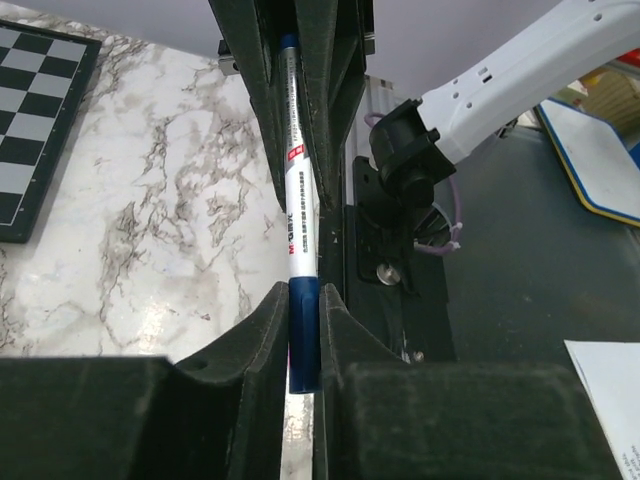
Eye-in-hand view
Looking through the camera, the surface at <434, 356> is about 41.5 centimeters away.
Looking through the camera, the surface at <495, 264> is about 51.9 centimeters away.
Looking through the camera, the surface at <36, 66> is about 45.2 centimeters away.
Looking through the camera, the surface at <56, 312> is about 33.4 centimeters away.
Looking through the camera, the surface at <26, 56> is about 45.6 centimeters away.
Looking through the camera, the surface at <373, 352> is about 8.3 centimeters away.
